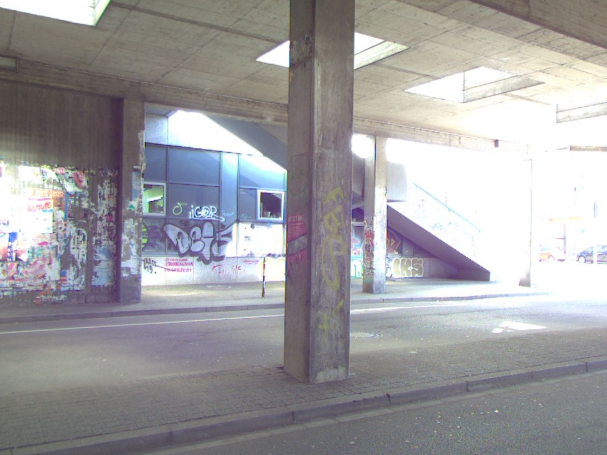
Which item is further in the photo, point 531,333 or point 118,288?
point 118,288

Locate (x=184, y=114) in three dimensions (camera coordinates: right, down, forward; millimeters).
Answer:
(-3604, -3306, 16776)

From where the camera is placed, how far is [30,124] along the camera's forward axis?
11.5m

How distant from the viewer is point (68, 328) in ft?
29.1

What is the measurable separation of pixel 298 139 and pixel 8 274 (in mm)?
8652

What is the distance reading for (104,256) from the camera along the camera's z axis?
12.3 meters

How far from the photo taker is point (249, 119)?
48.0 feet

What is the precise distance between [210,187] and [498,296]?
9124mm

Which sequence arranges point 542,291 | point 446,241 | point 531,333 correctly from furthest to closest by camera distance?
1. point 446,241
2. point 542,291
3. point 531,333

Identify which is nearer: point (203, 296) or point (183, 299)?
point (183, 299)

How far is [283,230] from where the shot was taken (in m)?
5.58

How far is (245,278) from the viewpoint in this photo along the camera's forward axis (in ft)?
57.9

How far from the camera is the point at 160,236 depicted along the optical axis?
1642 centimetres

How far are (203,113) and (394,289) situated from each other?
729cm

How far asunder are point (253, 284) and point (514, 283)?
30.0ft

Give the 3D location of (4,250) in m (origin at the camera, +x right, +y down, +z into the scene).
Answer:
(-6.11, 0.46, 11.26)

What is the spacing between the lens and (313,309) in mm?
5278

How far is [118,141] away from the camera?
12251mm

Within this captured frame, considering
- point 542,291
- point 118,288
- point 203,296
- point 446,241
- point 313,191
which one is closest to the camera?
point 313,191

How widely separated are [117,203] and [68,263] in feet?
5.33

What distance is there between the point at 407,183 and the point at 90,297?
36.4 ft

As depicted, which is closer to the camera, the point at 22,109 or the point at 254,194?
the point at 22,109

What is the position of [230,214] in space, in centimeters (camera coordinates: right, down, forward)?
(-234, -39, 1756)
